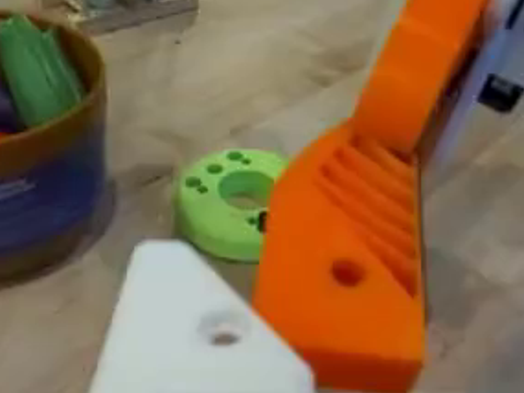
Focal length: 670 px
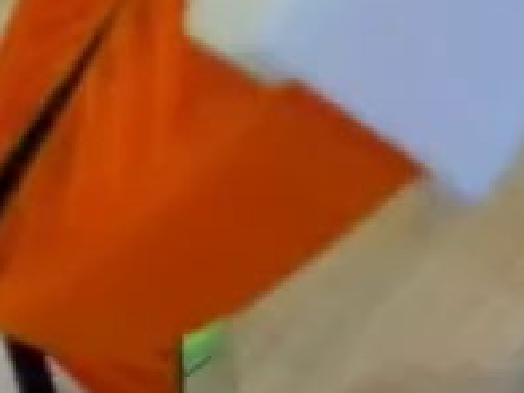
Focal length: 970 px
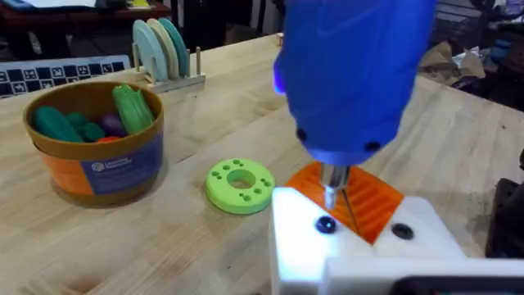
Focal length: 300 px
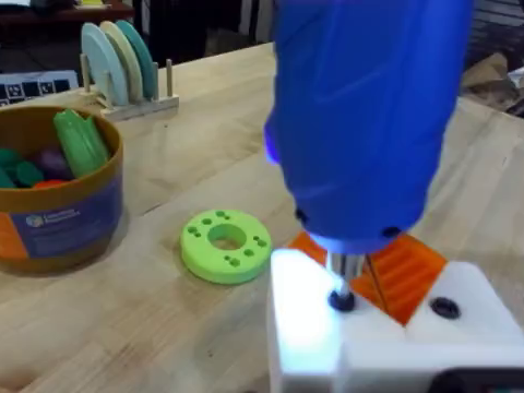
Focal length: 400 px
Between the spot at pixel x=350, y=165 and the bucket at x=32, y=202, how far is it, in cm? 26.3 cm
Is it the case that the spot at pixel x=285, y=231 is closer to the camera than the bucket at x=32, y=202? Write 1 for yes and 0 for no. 0
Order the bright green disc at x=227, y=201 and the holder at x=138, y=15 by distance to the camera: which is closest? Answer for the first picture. the bright green disc
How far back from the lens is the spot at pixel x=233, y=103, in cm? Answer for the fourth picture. 68.1 cm
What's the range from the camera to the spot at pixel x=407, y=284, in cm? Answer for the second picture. 44.2 cm
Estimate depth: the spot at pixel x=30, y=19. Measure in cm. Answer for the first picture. 39.3 cm
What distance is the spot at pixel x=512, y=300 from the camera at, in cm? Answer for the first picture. 38.5 cm
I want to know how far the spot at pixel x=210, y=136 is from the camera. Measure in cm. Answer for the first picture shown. 48.5 cm
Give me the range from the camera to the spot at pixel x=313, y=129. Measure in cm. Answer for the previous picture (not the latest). 10.4 cm
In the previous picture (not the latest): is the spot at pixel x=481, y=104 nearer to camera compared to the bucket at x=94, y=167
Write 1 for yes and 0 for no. 0
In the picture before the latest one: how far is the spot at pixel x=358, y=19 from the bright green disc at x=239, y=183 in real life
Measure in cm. 33.6 cm
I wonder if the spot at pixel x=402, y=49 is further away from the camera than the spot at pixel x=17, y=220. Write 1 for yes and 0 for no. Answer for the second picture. 0
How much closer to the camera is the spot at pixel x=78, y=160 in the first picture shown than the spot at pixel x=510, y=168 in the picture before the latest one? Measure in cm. 19.1 cm
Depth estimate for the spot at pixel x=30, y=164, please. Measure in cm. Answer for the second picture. 14.9 cm
